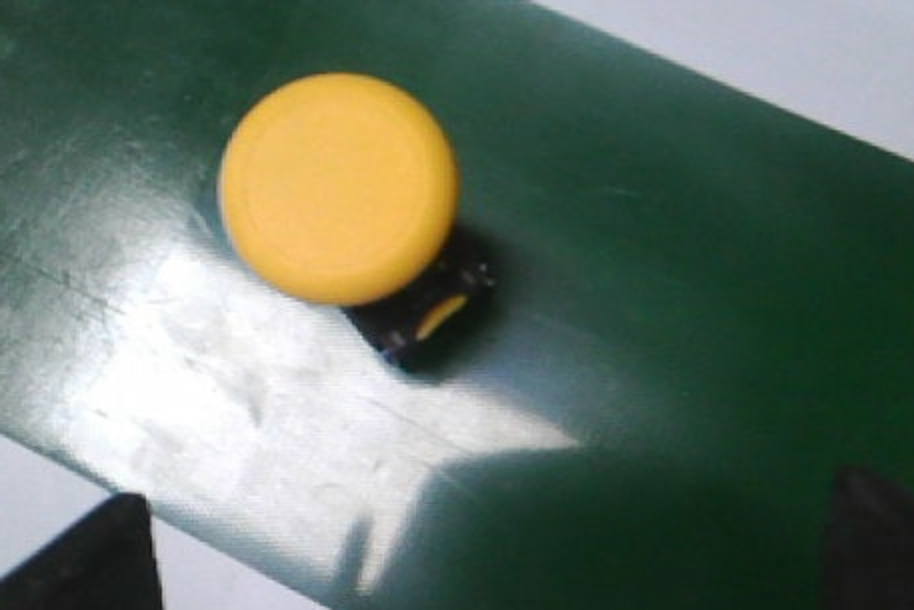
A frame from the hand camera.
sensor-to-yellow button at (339, 171) distance = 16cm
width of the yellow button at (339, 171) = 4cm
